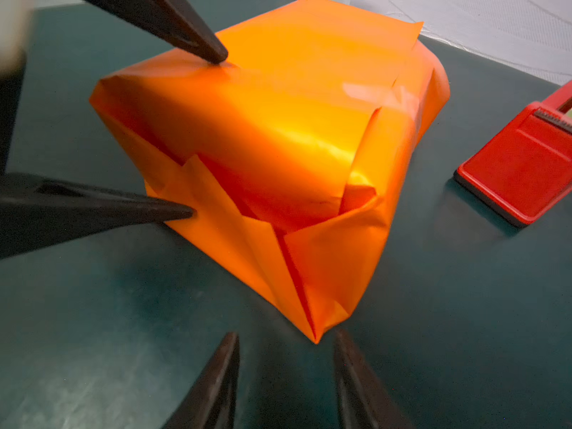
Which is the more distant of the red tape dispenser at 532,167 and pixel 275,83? red tape dispenser at 532,167
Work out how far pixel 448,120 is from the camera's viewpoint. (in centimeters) 26.5
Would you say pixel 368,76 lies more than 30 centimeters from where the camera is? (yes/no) No
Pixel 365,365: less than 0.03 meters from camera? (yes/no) No
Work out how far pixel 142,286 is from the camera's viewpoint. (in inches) 5.3
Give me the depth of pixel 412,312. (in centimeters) 13.9
